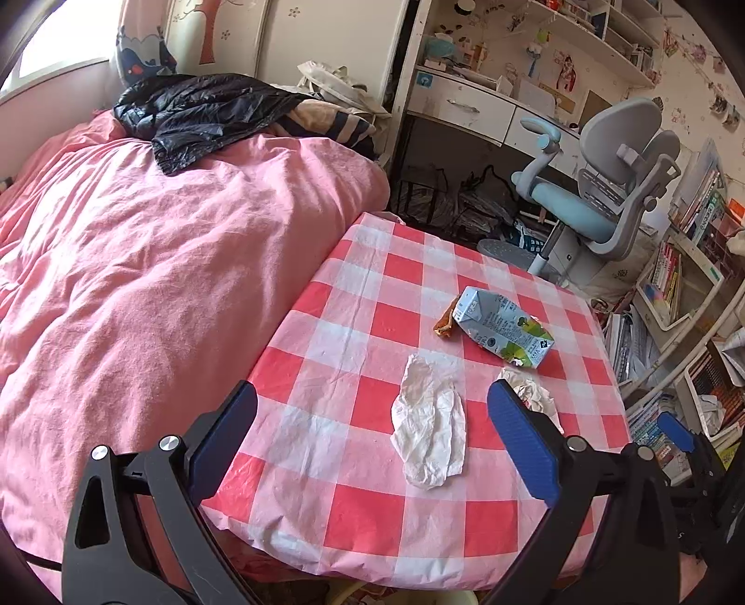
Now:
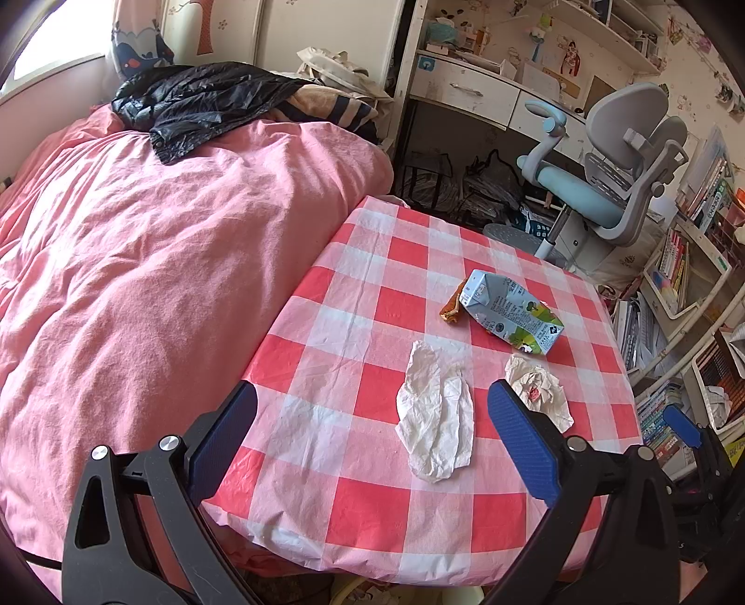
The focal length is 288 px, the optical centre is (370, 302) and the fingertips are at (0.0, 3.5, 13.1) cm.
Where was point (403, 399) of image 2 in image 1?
[398, 410]
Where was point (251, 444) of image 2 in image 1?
[252, 451]
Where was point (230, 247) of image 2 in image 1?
[232, 261]
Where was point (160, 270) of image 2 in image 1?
[164, 281]
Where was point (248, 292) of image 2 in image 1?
[249, 305]
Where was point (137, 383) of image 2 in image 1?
[141, 390]
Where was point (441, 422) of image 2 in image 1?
[434, 432]
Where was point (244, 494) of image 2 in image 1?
[245, 499]
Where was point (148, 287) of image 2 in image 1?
[152, 298]
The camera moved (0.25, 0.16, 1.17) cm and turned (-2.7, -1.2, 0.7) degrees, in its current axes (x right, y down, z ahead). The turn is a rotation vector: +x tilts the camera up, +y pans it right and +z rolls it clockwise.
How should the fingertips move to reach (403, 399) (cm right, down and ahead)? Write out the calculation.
Match in image 1: (398, 410)
Lens distortion: small
Corrected for the turn = (398, 410) rotated by (2.7, 1.2, -0.7) degrees = (405, 395)
Parallax in y = 395 − 399 = -4 px, too small to triangulate
Depth ≈ 23.3 cm
Right of the camera ≈ 2.8 cm
Down from the camera ≈ 8.2 cm
Offset = (right, down, depth) − fingertips = (2.8, 8.2, 23.3) − (0.0, 3.5, 13.1) = (2.8, 4.7, 10.2) cm
If I closed now, would that point be between the fingertips? no
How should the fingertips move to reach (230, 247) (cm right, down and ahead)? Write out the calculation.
Match in image 1: (232, 261)
Lens distortion: too large to triangulate
Depth ≈ 27.2 cm
Right of the camera ≈ -14.7 cm
Down from the camera ≈ -5.8 cm
Offset = (right, down, depth) − fingertips = (-14.7, -5.8, 27.2) − (0.0, 3.5, 13.1) = (-14.7, -9.3, 14.1) cm
If I closed now, would that point be between the fingertips? no
